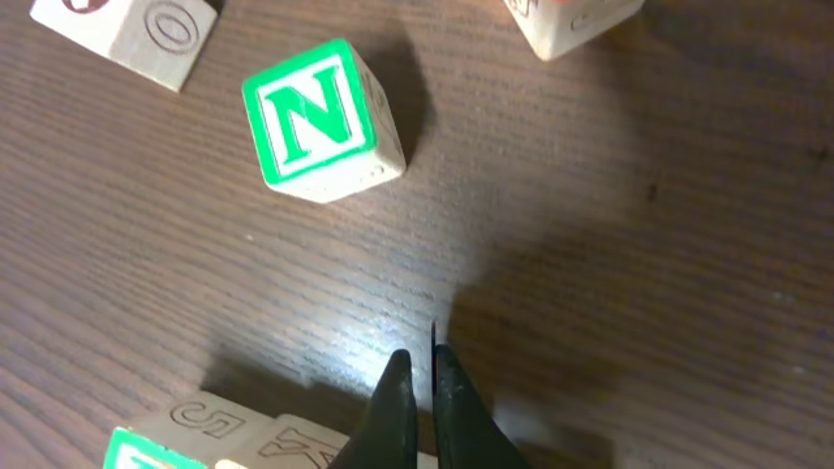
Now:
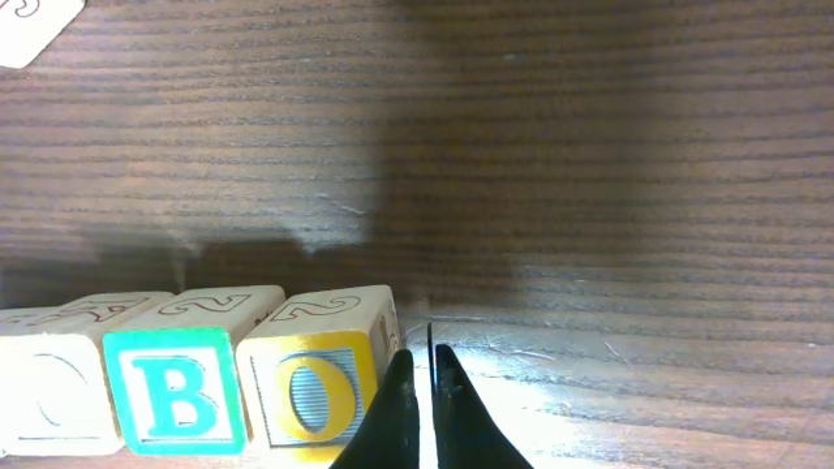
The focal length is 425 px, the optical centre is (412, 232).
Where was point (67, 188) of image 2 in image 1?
[311, 312]
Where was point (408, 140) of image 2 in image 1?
[661, 402]
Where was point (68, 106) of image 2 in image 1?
[346, 246]
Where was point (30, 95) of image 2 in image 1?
[318, 226]
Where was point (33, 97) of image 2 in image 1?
[320, 228]
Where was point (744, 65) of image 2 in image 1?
out of view
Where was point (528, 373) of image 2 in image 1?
out of view
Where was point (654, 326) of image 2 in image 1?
out of view
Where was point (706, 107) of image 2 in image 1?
out of view
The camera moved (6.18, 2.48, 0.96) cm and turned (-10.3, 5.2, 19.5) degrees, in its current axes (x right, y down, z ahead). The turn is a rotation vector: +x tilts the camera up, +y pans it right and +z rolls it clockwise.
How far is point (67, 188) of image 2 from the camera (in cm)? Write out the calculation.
Match in image 1: (311, 312)
Lens distortion: small
Without the rotation = (311, 312) rotated by (10.3, -5.2, -19.5) degrees = (293, 272)
Shift in x = 293 − 67 = 226 px
Pixels from centre = 293 − 412 = -119 px
Depth = (focal length × move right − pixels from centre × move ahead) / shift = (425 × 6.18 − (-119) × 0.96) / 226 = (2626.5 − (-114.24)) / 226 = 2740.74 / 226 = 12.1 cm
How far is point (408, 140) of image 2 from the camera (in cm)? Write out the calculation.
Match in image 1: (661, 402)
Lens distortion: small
Without the rotation = (661, 402) rotated by (10.3, -5.2, -19.5) degrees = (631, 237)
Shift in x = 631 − 408 = 223 px
Pixels from centre = 631 − 412 = 219 px
Depth = (focal length × move right − pixels from centre × move ahead) / shift = (425 × 6.18 − 219 × 0.96) / 223 = (2626.5 − 210.24) / 223 = 2416.26 / 223 = 10.8 cm
